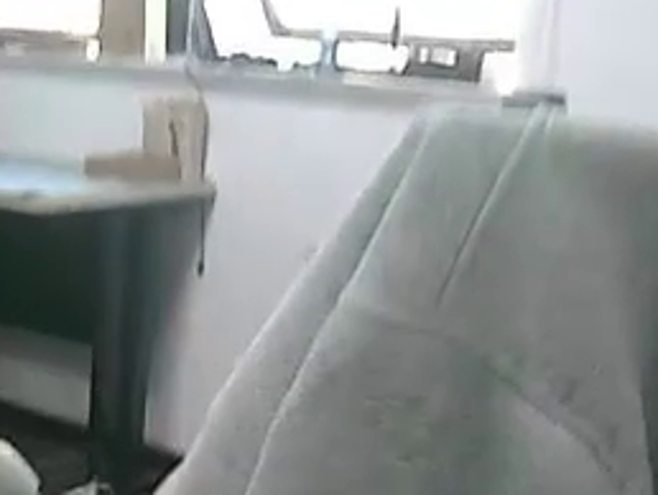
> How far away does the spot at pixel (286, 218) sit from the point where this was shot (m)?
Maybe 2.64 m.
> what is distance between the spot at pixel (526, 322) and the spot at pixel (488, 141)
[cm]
7 cm or so.
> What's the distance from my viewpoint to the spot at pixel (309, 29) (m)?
About 2.64 m from the camera.
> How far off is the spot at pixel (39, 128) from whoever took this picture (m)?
Maybe 3.07 m.
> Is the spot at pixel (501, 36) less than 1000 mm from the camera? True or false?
false
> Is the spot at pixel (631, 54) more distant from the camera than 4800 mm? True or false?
false
